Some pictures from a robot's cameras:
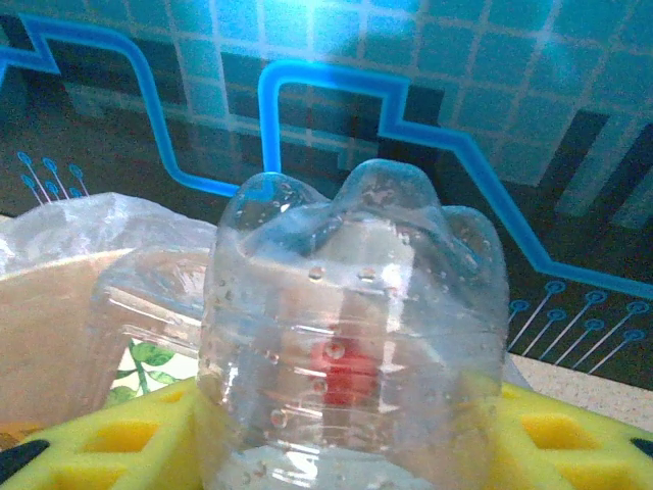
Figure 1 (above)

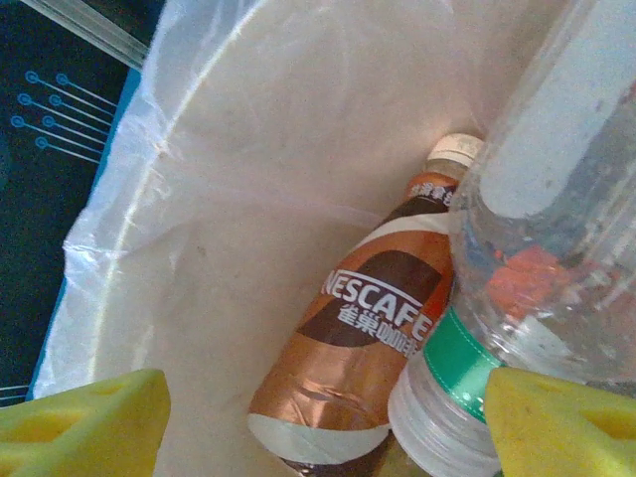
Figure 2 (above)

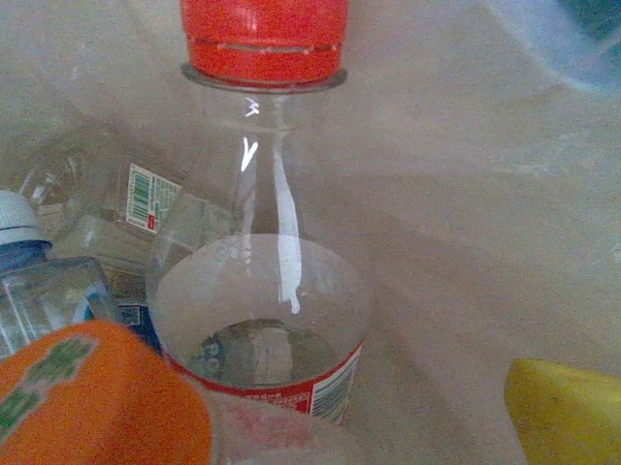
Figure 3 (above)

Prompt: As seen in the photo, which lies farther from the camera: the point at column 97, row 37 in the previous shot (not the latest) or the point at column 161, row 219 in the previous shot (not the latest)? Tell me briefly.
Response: Probably the point at column 97, row 37 in the previous shot (not the latest).

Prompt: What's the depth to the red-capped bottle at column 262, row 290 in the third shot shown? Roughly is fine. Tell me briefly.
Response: I'd estimate 9cm.

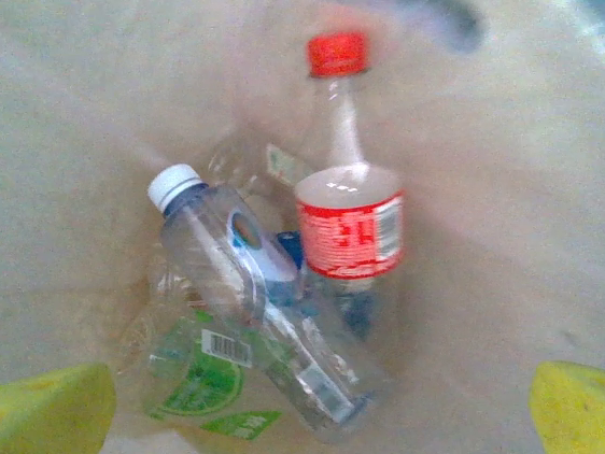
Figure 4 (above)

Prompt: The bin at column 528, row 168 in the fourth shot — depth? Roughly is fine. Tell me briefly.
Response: Roughly 19cm from the viewpoint.

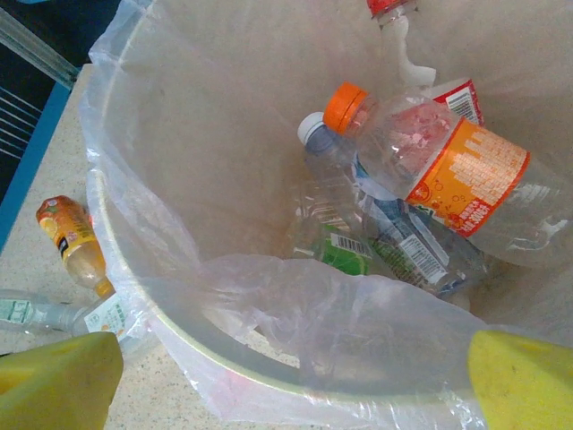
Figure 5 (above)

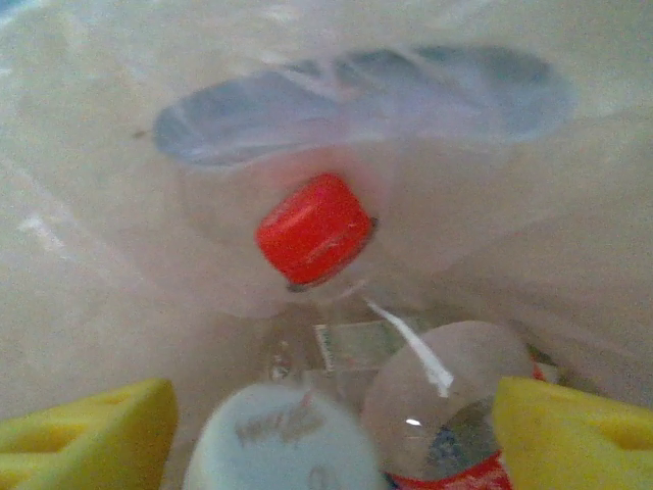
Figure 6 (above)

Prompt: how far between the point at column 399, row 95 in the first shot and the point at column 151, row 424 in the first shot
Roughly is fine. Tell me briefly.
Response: Around 28cm, point to point.

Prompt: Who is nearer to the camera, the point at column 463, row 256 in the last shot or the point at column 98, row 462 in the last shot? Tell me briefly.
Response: Closer: the point at column 98, row 462 in the last shot

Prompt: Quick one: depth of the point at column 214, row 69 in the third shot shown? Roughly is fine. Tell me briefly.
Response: The camera is 7cm from the point at column 214, row 69 in the third shot shown.

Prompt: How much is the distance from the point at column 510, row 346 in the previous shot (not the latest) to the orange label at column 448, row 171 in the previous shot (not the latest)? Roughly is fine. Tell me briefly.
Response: Straight line: 13cm.

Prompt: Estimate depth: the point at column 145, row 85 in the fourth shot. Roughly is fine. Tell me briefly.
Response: It's roughly 21cm from the lens.

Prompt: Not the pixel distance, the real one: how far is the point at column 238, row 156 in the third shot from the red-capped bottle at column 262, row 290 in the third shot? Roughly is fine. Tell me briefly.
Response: Roughly 3cm in a straight line.

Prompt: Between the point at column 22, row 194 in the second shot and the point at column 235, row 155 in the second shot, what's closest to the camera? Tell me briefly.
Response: The point at column 235, row 155 in the second shot is closer.

